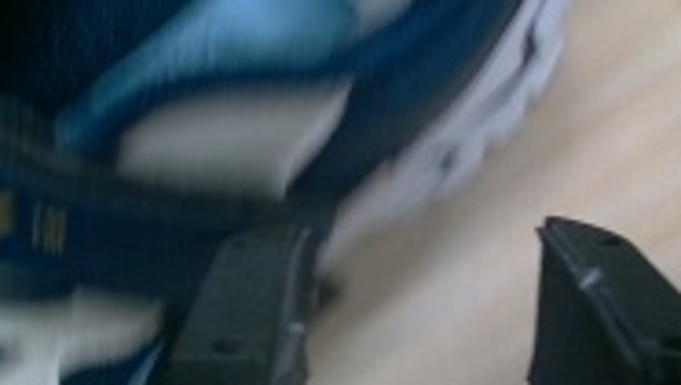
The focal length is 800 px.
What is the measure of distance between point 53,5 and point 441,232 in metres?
0.097

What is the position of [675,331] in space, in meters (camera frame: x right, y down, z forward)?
(0.033, 0.014, 0.078)

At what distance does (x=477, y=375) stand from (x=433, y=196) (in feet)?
0.135

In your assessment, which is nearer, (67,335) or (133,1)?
(67,335)

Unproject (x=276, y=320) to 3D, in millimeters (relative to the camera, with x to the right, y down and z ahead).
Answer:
(-6, 13, 78)

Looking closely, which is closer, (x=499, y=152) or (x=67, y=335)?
(x=67, y=335)

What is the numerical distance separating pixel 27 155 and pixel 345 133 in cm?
4.7

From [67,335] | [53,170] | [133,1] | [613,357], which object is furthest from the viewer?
[133,1]

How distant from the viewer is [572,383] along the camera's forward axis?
0.304 feet

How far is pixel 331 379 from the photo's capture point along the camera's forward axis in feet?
0.571

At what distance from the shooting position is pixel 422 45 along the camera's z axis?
0.126 meters

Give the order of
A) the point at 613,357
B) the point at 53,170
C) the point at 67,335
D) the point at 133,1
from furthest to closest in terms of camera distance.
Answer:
the point at 133,1
the point at 67,335
the point at 53,170
the point at 613,357

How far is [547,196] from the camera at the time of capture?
184 millimetres

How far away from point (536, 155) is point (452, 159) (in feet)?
0.091

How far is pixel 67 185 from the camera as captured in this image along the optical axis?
111mm

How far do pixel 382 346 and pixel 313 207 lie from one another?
0.174ft

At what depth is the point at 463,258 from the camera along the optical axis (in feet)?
0.592

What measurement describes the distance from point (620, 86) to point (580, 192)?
28 mm

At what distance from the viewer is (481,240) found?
0.181m

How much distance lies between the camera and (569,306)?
0.093 m

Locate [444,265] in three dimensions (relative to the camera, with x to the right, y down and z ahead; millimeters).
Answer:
(24, 17, 180)

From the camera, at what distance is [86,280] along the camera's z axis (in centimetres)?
12.0
